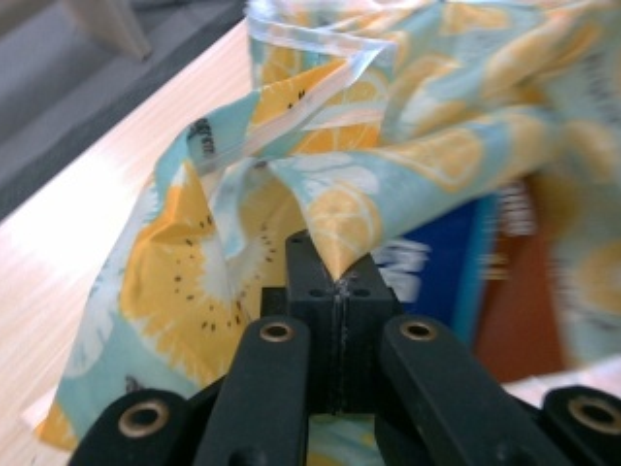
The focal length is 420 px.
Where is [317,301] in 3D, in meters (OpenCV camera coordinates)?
(0.001, 0.013, 0.081)

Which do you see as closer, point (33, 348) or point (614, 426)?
point (614, 426)

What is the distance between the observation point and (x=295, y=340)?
0.07 meters

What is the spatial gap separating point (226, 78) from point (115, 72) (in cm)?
146.5

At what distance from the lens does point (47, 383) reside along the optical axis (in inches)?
11.08

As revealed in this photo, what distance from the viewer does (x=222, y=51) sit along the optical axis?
0.46 metres

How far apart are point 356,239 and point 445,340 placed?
3.2 cm

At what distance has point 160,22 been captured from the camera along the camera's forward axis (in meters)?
1.76

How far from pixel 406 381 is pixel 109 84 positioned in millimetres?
1827

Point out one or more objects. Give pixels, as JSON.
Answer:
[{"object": "box", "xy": [466, 266]}, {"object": "bag", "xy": [420, 166]}]

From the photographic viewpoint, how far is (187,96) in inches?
16.82

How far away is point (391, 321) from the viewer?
7.7 centimetres

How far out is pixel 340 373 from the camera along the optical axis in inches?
3.27

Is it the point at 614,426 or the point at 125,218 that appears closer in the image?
the point at 614,426

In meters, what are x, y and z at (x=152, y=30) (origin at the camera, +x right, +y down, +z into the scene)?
(-0.674, -0.865, 1.741)

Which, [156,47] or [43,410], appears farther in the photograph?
[156,47]

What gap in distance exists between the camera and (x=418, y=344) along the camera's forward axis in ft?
0.23

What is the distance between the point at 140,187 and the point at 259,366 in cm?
34.2
